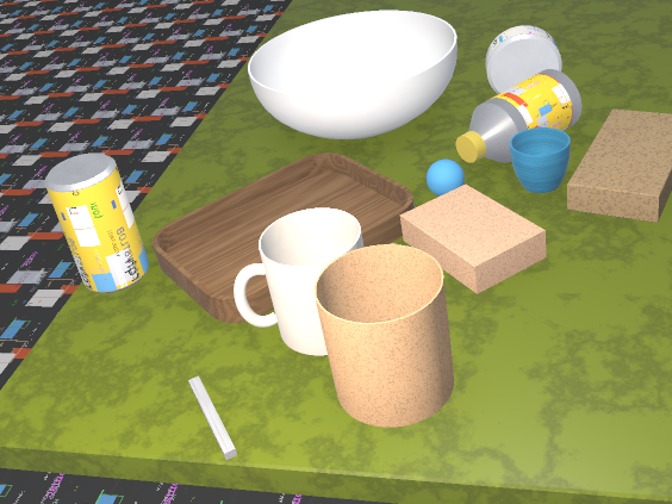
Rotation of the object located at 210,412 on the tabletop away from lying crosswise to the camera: 65°
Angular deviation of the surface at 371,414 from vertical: 1°
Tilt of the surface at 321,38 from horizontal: 78°
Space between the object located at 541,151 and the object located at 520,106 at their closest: 0.2 inches
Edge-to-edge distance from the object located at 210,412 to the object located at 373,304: 3.4 inches
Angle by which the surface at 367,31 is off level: 77°
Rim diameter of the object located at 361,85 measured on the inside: 9.5 inches
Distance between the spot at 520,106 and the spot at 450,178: 4.3 inches
